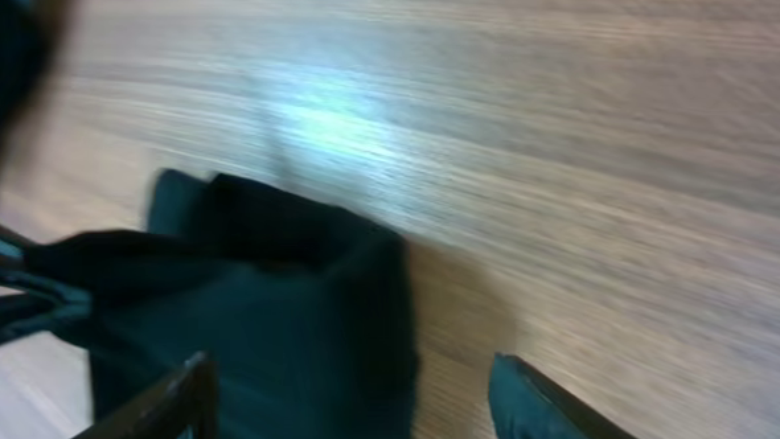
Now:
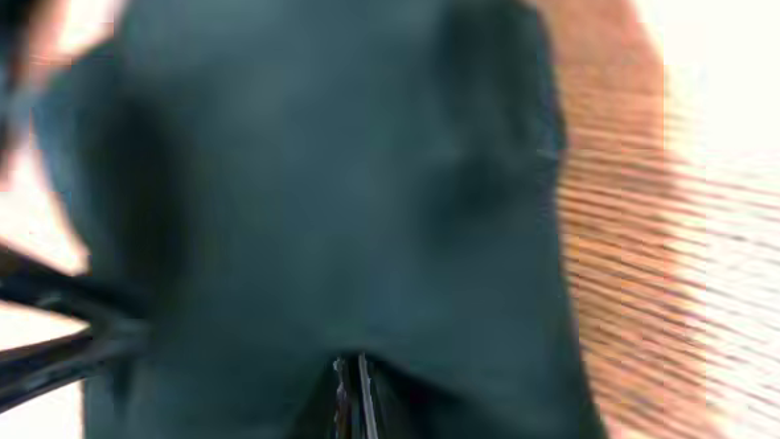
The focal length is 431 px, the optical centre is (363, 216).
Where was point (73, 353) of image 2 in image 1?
moved
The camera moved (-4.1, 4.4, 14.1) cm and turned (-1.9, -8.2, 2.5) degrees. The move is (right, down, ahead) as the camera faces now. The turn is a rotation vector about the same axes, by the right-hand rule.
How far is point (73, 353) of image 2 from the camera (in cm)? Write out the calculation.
Same point in image 1: it moved, so can't triangulate
Estimated depth ≈ 12.8 cm
